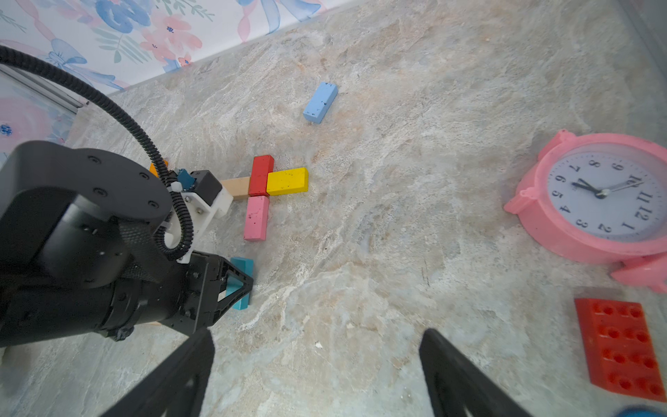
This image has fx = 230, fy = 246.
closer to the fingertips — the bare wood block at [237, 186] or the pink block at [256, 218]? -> pink block
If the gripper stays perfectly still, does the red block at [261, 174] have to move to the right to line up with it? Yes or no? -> Yes.
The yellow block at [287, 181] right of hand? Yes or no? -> No.
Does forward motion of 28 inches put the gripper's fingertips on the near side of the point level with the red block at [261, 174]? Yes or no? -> No.
